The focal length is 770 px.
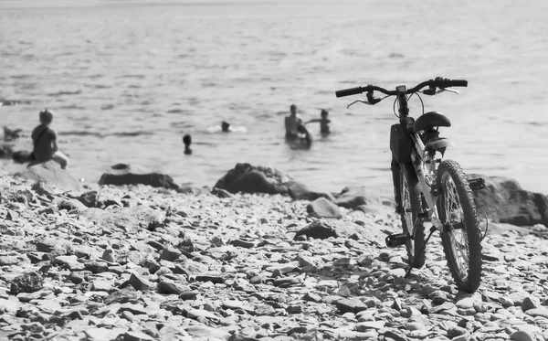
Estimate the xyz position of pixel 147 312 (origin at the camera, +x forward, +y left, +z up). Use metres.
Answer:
(5.29, 0.86, -0.97)

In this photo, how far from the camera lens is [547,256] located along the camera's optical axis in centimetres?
821

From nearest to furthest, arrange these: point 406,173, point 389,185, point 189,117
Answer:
point 406,173, point 389,185, point 189,117

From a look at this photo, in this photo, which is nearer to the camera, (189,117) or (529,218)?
(529,218)

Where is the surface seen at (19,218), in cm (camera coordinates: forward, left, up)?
(796, 261, -50)

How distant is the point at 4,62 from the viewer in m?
53.1

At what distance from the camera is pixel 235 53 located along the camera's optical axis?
53.9 metres

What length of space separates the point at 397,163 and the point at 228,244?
1.91 m

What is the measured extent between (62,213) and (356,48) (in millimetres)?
47830

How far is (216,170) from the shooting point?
20516 millimetres

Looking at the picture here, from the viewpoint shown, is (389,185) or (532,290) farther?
(389,185)

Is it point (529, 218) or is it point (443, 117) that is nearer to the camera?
point (443, 117)

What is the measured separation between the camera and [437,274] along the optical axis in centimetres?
681

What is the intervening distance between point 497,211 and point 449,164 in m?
6.51

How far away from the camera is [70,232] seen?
295 inches

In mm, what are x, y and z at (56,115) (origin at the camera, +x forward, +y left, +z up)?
(31391, 8826, 2220)

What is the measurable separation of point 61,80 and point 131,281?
126ft

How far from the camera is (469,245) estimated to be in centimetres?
564

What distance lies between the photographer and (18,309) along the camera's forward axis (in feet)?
17.0

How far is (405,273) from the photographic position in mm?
6707

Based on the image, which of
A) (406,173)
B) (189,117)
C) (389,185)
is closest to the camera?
(406,173)

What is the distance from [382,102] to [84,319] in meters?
29.4

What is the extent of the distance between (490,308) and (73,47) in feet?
195
